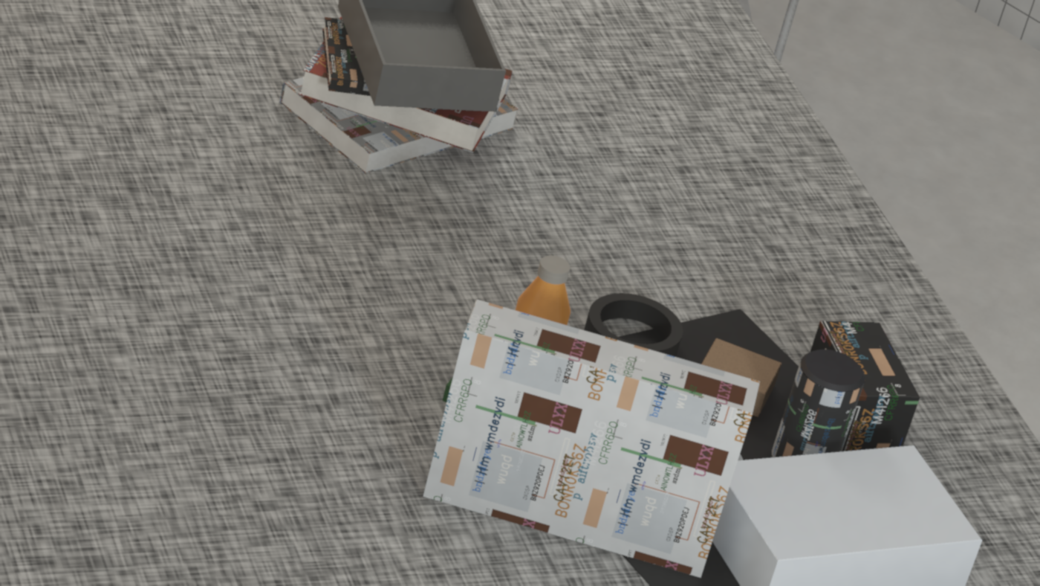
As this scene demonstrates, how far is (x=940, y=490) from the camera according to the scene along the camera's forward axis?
10.843ft

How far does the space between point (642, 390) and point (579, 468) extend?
0.11 metres

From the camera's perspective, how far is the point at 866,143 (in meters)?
5.47

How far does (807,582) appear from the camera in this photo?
3.19 m

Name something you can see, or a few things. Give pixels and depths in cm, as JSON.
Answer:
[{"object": "box", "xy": [844, 522], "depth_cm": 323.0}, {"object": "bin", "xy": [425, 53], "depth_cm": 375.6}]

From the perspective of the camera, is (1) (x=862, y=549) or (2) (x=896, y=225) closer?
(1) (x=862, y=549)

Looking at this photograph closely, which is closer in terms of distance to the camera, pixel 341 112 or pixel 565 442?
pixel 565 442

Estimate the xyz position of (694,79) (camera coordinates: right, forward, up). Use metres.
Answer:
(0.206, 3.995, 0.252)

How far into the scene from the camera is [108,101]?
3.69 meters

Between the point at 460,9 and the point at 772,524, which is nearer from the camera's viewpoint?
the point at 772,524

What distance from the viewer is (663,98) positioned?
12.937 feet

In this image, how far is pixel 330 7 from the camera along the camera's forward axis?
3.95 meters

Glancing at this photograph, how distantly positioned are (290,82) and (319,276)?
12.90 inches

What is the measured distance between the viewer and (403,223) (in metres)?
3.62

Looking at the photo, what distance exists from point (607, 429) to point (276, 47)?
0.88 meters

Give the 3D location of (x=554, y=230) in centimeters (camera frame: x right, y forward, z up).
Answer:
(3.7, 366.6, 6.7)

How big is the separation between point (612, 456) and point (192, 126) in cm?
75.3

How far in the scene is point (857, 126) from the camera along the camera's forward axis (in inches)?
216.99
